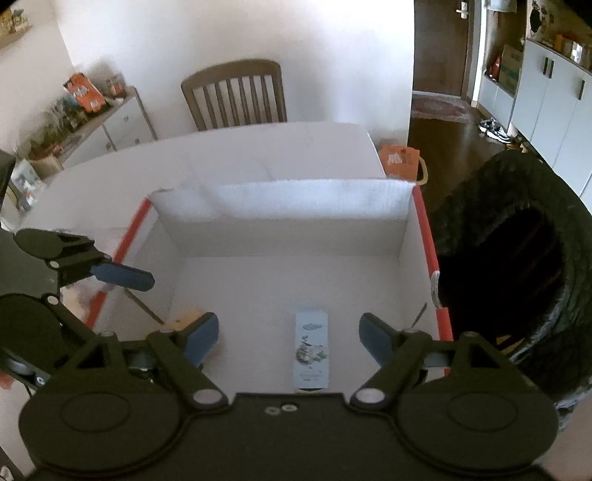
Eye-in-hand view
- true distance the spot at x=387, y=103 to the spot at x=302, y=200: 1.09 metres.
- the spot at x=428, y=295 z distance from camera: 0.18 metres.
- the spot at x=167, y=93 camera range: 1.06 metres.
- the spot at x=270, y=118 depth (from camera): 1.11 metres.
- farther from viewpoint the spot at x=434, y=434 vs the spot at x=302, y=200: The spot at x=302, y=200.
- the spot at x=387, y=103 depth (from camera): 1.05 metres.
